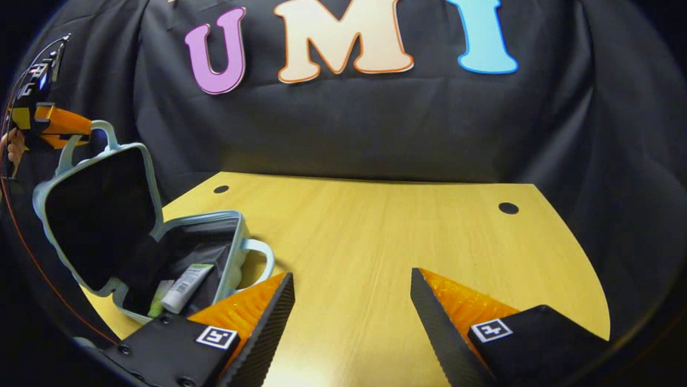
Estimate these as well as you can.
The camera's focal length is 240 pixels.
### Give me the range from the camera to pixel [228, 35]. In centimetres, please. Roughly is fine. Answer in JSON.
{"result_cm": 52}

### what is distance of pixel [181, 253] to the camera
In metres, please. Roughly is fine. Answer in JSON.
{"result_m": 0.42}

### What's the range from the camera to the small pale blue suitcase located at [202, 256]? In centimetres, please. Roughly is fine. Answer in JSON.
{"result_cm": 42}

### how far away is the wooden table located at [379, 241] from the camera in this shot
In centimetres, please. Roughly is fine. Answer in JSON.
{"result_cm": 46}

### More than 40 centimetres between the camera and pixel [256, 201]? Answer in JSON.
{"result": true}

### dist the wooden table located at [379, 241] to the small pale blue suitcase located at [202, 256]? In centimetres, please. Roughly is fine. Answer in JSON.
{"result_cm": 37}

